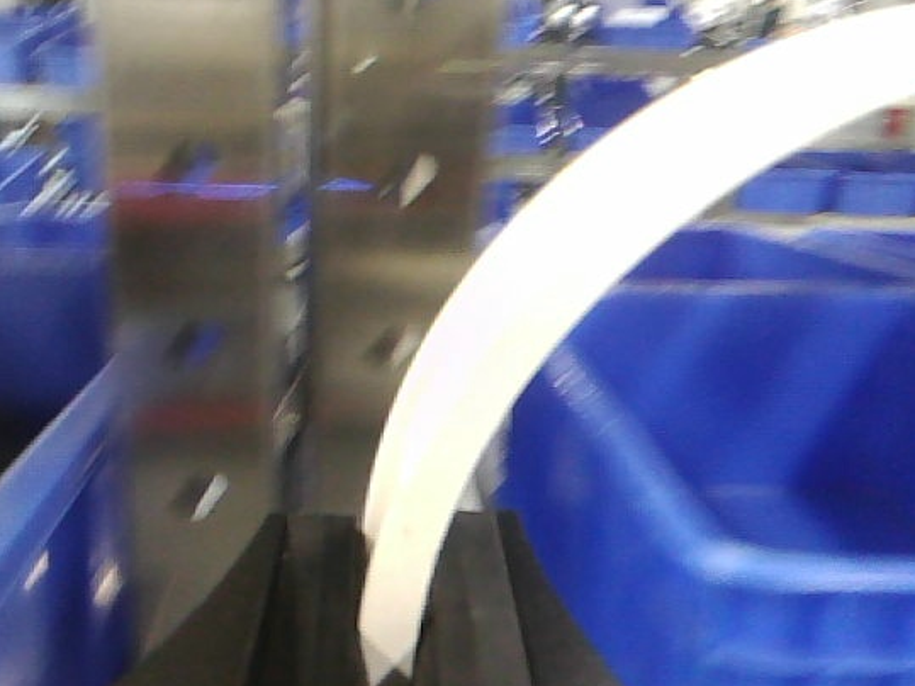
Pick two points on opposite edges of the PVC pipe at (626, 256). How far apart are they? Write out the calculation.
Real size ≈ 8.2 cm
Opposite edges: (367, 539), (847, 17)
Size in the image = √((847 − 367)² + (539 − 17)²) = 709 px
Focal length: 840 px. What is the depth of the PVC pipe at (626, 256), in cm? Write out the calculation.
Depth = focal length × real size ÷ size in the image = 840 × 8.2 ÷ 709 = 9.7 cm
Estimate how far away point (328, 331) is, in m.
0.26
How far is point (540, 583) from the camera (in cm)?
9.2
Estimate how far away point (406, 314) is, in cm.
24.4
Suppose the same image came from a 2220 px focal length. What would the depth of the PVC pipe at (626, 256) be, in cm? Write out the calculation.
Depth = focal length × real size ÷ size in the image = 2220 × 8.2 ÷ 709 = 25.7 cm
